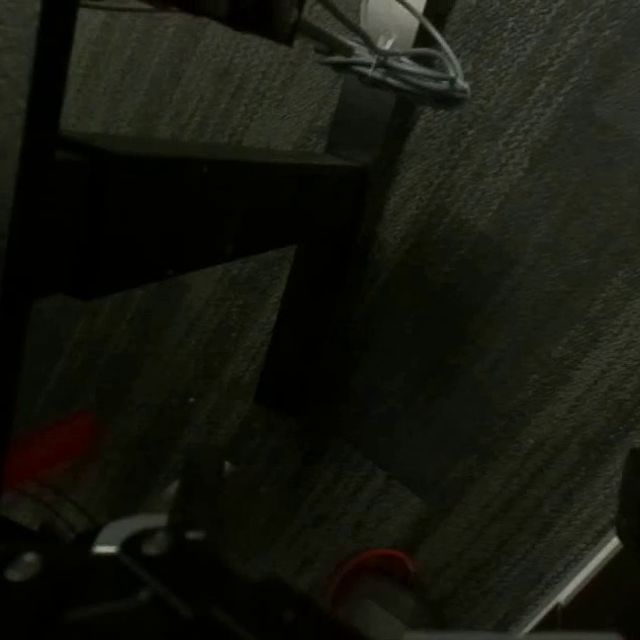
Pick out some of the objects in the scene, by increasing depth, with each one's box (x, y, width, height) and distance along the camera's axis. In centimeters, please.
- red object: [1, 412, 97, 77]; 36.0 cm
- black metal frame: [20, 132, 346, 167]; 40.0 cm
- gray cable bundle: [317, 0, 153, 108]; 52.9 cm
- red object: [327, 549, 90, 59]; 108.9 cm

